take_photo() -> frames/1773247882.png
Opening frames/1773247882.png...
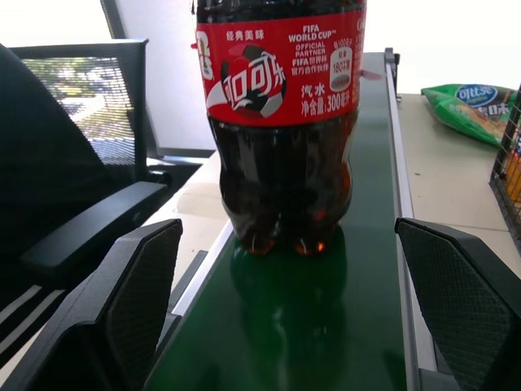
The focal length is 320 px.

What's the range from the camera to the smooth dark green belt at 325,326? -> Roughly 11.7 cm
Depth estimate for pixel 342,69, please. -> Roughly 11.2 cm
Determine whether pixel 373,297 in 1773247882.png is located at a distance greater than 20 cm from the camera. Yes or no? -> No
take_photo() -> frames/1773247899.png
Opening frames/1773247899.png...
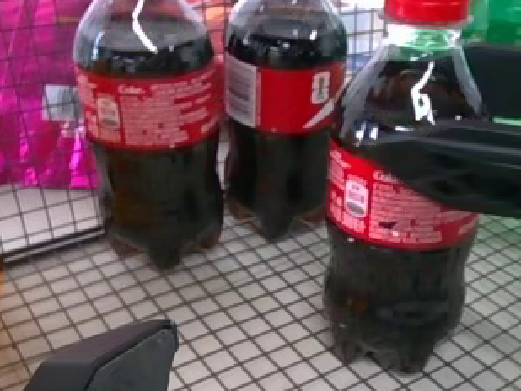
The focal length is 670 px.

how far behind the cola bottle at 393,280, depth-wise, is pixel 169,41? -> Roughly 4.2 cm
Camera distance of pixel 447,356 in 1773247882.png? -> Roughly 7.5 cm
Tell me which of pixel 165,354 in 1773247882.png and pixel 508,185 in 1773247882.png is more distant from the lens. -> Pixel 508,185 in 1773247882.png
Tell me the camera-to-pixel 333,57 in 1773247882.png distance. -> Roughly 10.7 cm
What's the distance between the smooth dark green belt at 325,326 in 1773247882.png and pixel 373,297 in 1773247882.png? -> Roughly 2.4 cm
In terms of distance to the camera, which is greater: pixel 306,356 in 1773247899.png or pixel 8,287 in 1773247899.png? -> Pixel 8,287 in 1773247899.png
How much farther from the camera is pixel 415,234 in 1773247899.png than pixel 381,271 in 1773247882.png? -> 10.8 cm
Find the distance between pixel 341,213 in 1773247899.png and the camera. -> Roughly 25.7 cm
